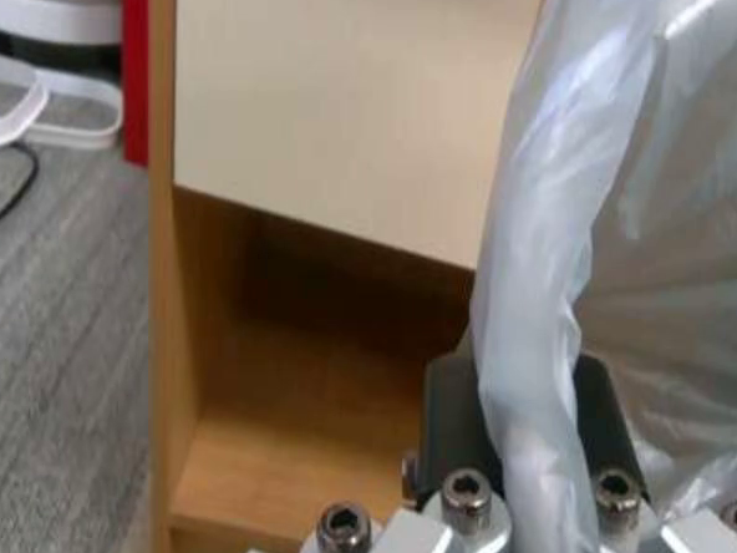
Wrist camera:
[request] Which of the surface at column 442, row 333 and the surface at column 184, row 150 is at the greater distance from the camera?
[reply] the surface at column 442, row 333
